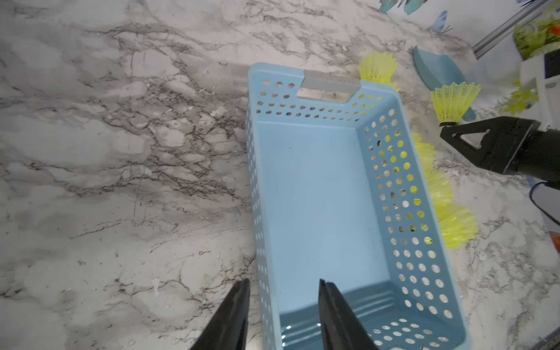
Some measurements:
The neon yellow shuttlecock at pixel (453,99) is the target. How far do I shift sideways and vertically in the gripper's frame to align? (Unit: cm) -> Right: 27 cm; up: 5 cm
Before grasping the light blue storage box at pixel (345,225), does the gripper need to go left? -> No
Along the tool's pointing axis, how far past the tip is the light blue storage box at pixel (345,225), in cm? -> About 16 cm
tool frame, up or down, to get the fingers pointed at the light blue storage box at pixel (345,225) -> Down
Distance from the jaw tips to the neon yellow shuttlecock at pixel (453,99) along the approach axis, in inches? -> About 10 in
